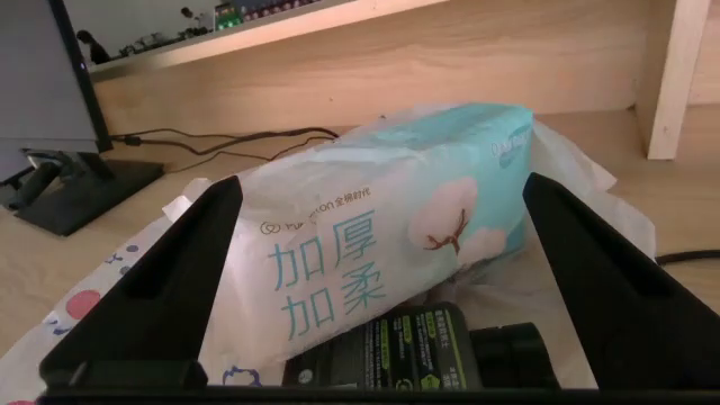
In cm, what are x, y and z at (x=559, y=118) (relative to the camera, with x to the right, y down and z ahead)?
(21.2, -9.1, 39.3)

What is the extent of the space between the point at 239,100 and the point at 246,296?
1.708ft

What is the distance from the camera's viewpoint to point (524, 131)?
0.698 feet

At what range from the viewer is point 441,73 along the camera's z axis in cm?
43.0

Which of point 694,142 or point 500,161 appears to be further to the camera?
point 694,142

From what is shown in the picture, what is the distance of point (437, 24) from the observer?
39.9cm

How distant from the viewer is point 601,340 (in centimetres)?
8.5

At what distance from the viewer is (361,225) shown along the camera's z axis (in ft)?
0.542

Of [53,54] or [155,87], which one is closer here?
[53,54]

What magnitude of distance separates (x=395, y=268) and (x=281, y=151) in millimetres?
393

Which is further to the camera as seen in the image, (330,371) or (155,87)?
(155,87)

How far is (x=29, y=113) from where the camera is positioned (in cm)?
50.6

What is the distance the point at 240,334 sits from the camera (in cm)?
15.9

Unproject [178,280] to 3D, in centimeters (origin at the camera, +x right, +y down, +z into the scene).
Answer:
(-3.9, 1.7, 8.0)

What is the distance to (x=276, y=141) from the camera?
57.5cm

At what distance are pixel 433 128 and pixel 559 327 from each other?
125 mm

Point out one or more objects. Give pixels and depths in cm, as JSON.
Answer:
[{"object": "teal-and-white tissue pack", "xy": [383, 235], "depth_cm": 17.4}, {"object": "green label", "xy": [416, 344], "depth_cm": 18.6}]

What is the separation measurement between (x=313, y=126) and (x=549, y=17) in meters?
0.337
